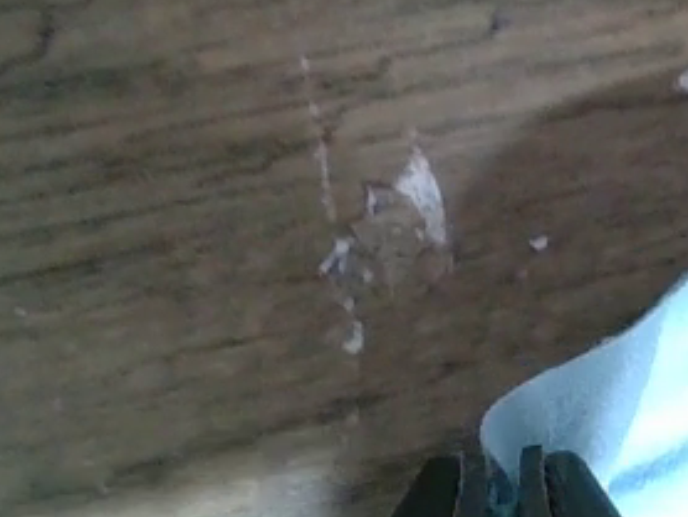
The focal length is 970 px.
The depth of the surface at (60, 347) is 10.7 centimeters.
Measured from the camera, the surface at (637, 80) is 10.5 centimeters away.
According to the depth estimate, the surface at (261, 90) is 10.1 centimeters from the camera.
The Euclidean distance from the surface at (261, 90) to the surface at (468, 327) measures 3.6 centimeters.
